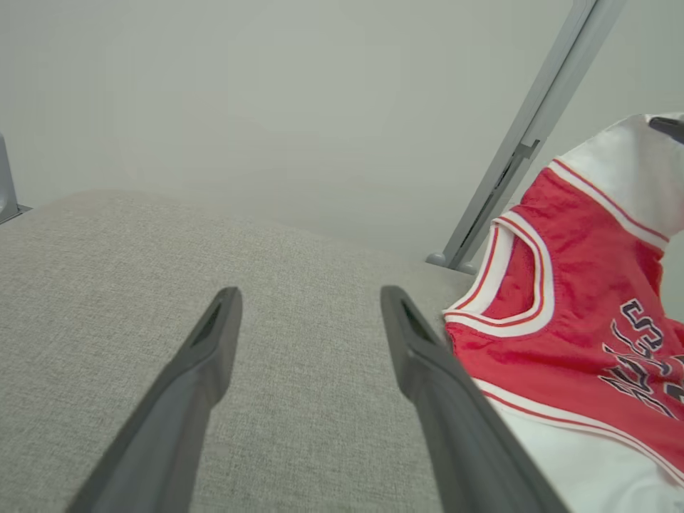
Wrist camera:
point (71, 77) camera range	0.603 metres
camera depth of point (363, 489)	0.164 metres
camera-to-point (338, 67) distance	0.598 metres
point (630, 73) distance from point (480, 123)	0.243 metres
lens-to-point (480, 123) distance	0.637 metres
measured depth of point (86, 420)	0.153 metres
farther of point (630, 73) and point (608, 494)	Point (630, 73)
